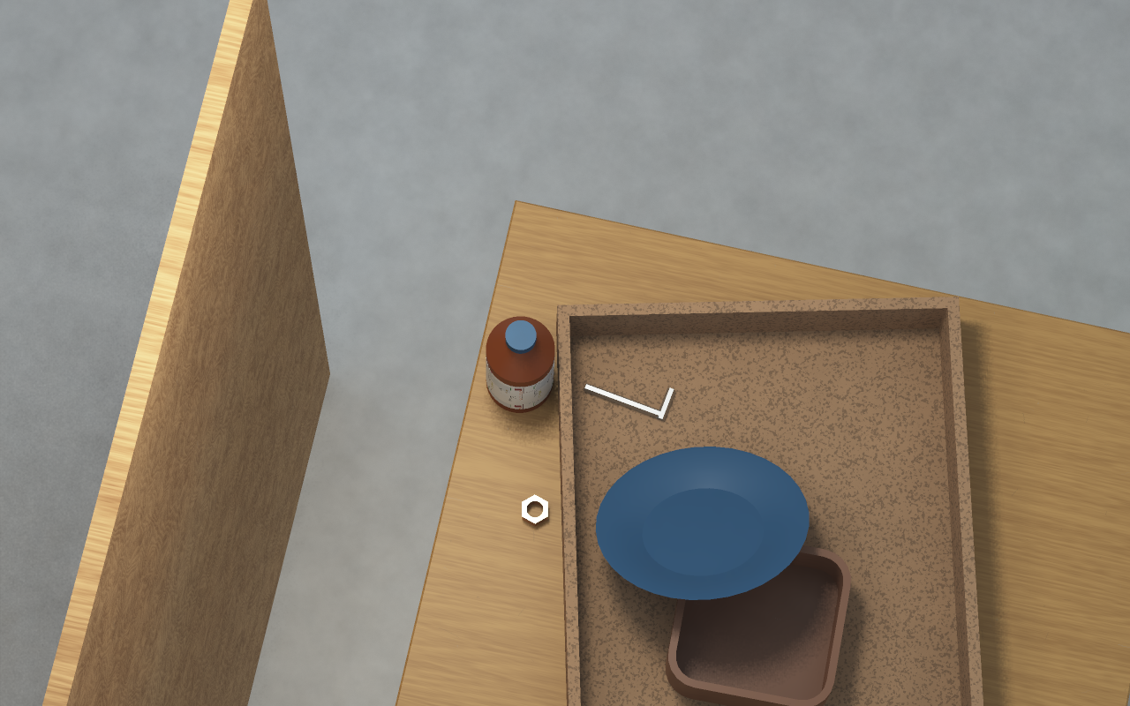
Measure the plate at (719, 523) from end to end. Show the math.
Physical size ≈ 20.7 cm
Opposite edges: (596, 523), (808, 523)
Size in pixels = 808 − 596 = 212 px
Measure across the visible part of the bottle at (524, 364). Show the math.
Physical size ≈ 6.6 cm
Opposite edges: (485, 364), (553, 364)
Size in pixels = 553 − 485 = 68 px
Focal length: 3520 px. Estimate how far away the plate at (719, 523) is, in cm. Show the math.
Depth = focal length × physical size / size in pixels = 3520 × 20.7 / 212 = 343.7 cm
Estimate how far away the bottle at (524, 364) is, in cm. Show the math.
Depth = focal length × physical size / size in pixels = 3520 × 6.6 / 68 = 341.6 cm
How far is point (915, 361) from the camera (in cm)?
356.5
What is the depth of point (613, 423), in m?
3.54
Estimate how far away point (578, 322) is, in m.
3.52
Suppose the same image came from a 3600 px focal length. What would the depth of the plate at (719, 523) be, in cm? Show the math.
Depth = focal length × physical size / size in pixels = 3600 × 20.7 / 212 = 351.5 cm
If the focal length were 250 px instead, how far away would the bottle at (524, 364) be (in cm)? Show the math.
Depth = focal length × physical size / size in pixels = 250 × 6.6 / 68 = 24.3 cm
